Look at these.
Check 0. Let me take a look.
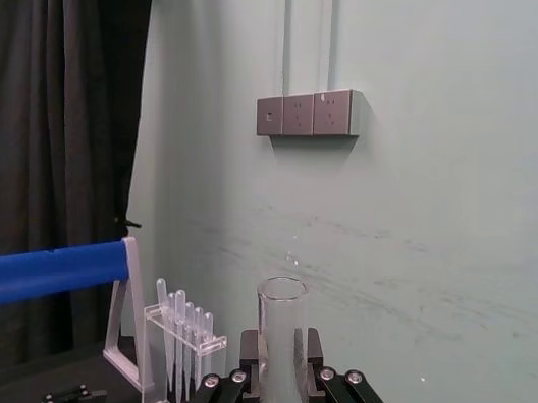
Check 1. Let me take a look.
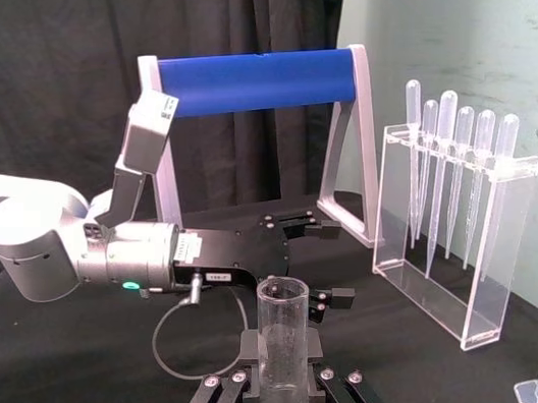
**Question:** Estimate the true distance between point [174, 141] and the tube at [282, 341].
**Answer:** 102.7 cm

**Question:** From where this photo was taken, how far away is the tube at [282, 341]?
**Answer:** 14.1 cm

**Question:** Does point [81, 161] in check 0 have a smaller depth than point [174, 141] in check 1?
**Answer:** yes

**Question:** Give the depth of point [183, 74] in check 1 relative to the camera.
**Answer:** 47.2 cm

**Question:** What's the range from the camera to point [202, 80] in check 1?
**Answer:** 48.0 cm

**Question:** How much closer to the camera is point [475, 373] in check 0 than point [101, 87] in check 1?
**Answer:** 41.0 cm

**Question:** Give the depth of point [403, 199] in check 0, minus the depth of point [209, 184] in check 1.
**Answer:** -38.2 cm

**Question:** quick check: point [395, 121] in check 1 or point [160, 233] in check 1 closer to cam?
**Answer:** point [160, 233] in check 1

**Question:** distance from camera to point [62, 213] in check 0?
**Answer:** 103.8 cm

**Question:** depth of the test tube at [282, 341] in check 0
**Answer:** 14.4 cm

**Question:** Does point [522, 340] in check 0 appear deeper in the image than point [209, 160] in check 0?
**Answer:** no

